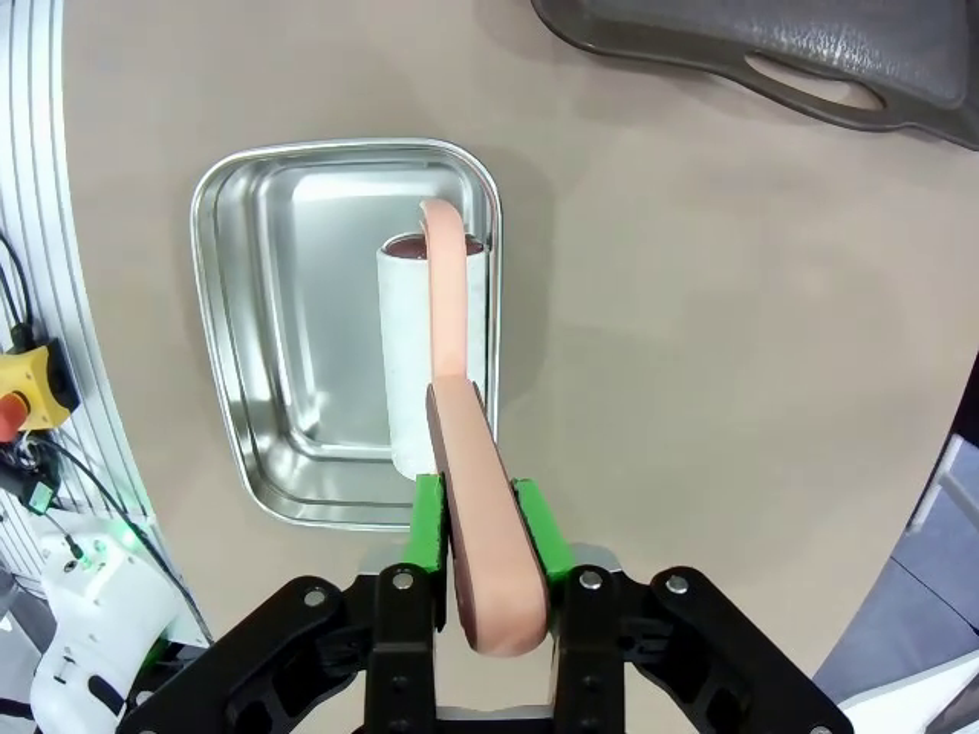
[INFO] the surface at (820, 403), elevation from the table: 0 millimetres.
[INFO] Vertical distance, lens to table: 265 millimetres.
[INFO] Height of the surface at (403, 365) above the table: 71 millimetres.
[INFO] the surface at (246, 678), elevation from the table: 219 millimetres.
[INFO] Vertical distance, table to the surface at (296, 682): 211 millimetres.
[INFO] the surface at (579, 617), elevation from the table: 200 millimetres.
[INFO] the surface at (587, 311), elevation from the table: 0 millimetres.
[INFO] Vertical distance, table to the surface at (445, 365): 96 millimetres.
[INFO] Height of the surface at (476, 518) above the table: 166 millimetres.
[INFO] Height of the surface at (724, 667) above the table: 214 millimetres.
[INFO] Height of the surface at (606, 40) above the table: 26 millimetres.
